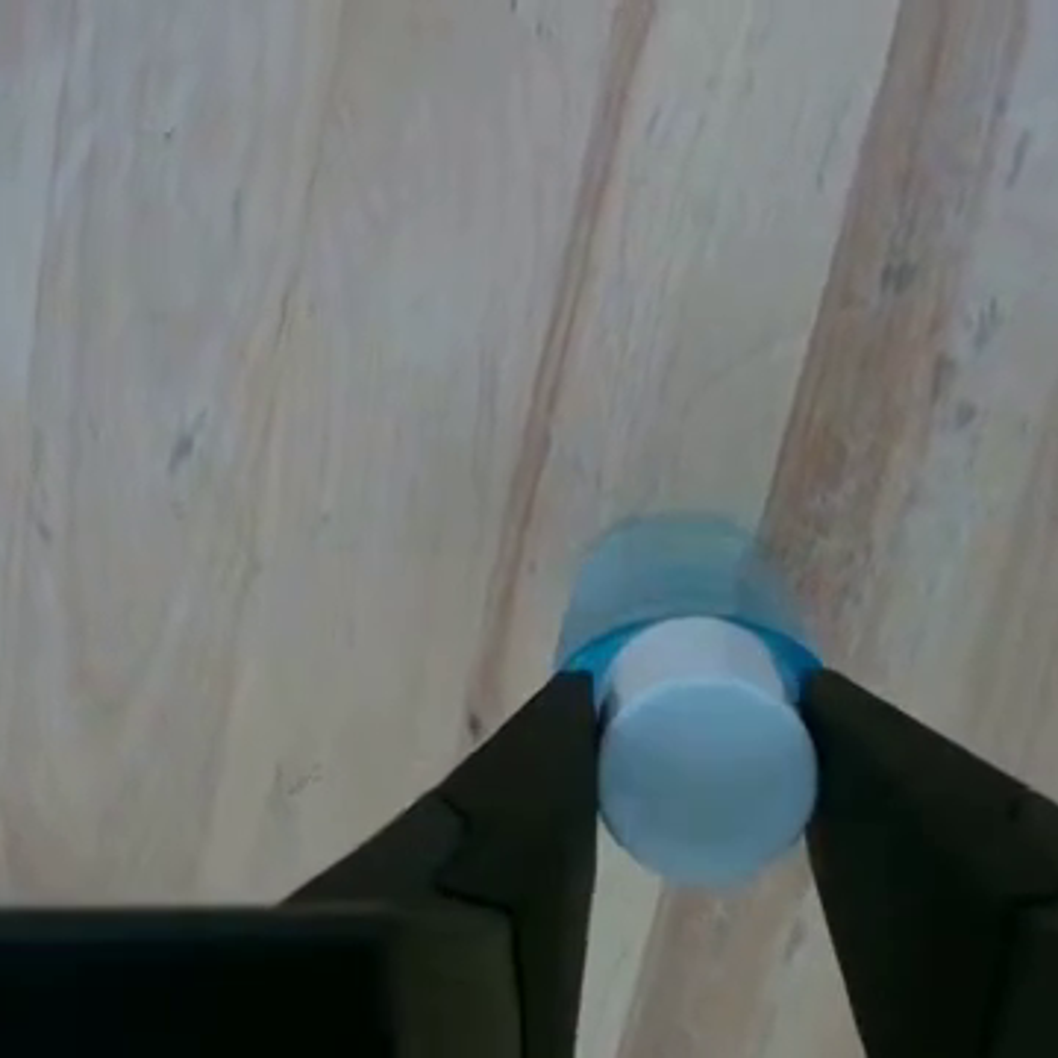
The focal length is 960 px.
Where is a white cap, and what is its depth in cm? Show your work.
Pixel: (706, 753)
Opposite edges: (708, 618), (708, 883)
Size in the image = 883 - 618 = 265 px
Physical size ~ 2.8 cm
Depth = focal length * physical size / size in the image = 960 * 2.8 / 265 = 10.1 cm
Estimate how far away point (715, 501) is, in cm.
17.8
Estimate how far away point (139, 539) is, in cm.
18.1
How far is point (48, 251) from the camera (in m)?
0.170
